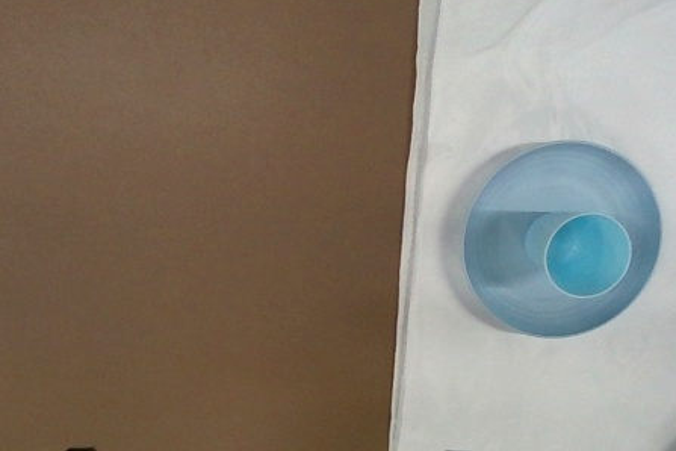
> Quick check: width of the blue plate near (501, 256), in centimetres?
19.6cm
